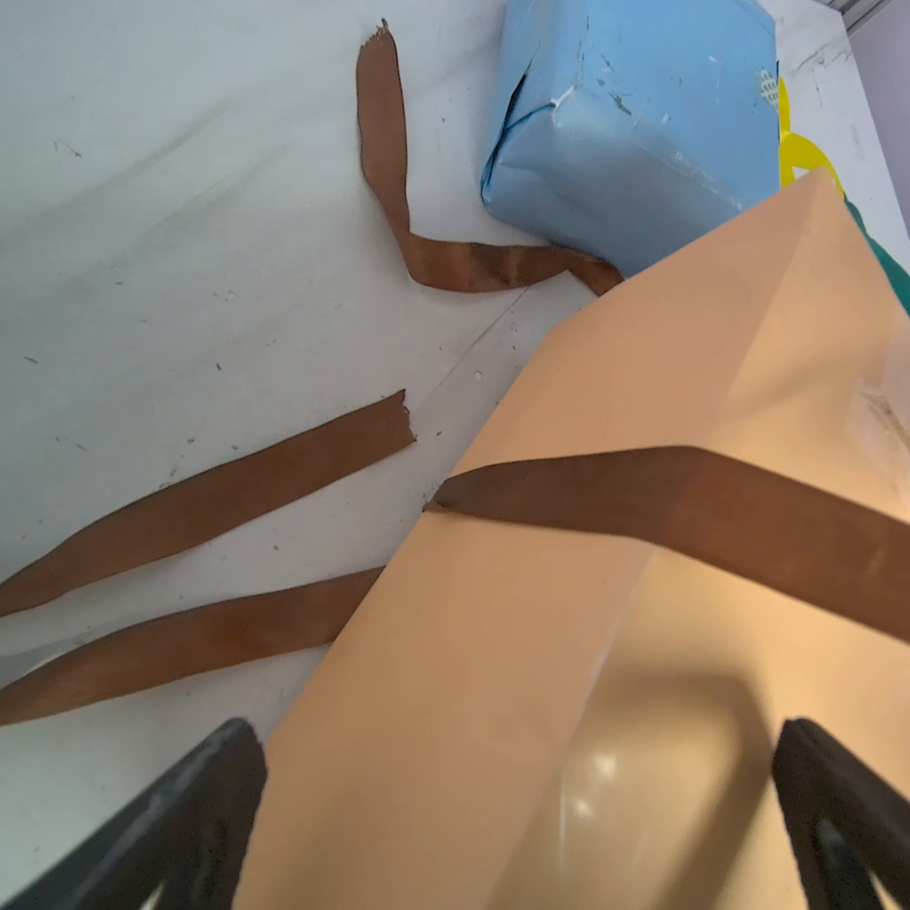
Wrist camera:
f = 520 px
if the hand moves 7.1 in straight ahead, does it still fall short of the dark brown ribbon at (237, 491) no
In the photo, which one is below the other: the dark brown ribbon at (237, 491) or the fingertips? the fingertips
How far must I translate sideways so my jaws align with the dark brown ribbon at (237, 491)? left: 10.2 cm
